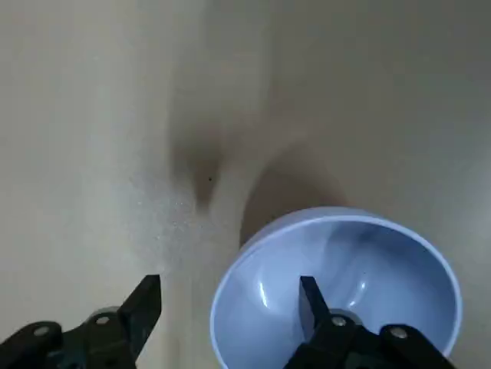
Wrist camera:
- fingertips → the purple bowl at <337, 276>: 9.0 centimeters
